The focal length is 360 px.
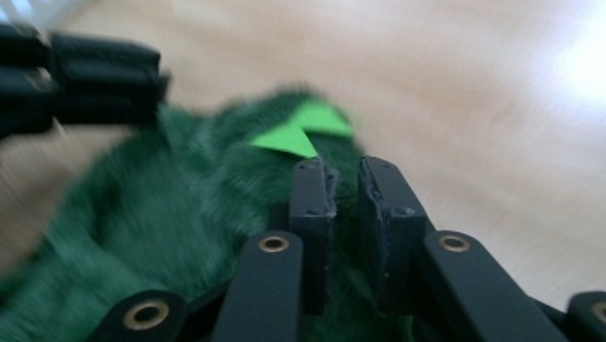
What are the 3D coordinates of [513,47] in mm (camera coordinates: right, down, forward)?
(101, -59, 170)

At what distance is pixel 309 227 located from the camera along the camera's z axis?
7.6 centimetres

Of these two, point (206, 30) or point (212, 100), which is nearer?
point (212, 100)

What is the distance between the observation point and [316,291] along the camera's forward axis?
3.10 inches

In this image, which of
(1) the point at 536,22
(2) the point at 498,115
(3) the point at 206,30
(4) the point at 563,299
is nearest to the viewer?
(4) the point at 563,299

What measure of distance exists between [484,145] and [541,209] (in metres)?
0.032

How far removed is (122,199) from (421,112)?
5.13 inches

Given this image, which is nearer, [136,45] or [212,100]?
[136,45]

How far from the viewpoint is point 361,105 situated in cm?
16.9

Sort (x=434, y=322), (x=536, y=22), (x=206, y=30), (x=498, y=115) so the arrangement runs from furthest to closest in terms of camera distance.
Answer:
(x=206, y=30)
(x=536, y=22)
(x=498, y=115)
(x=434, y=322)

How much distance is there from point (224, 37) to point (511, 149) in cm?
16.3

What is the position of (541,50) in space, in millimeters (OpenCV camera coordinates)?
(112, -57, 166)

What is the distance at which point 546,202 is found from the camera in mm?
131

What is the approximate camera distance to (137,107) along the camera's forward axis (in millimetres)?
146

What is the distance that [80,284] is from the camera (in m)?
0.114

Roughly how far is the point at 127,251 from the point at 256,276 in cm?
8.6

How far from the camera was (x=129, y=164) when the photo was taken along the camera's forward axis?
0.153 m

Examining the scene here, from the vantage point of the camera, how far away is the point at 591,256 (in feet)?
0.391

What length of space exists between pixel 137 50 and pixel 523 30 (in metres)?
0.180

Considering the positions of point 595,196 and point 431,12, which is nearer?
point 595,196

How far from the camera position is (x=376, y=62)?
181mm

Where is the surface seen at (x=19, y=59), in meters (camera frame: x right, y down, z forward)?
(-0.109, -0.043, 0.141)

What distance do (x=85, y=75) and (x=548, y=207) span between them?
0.571 ft
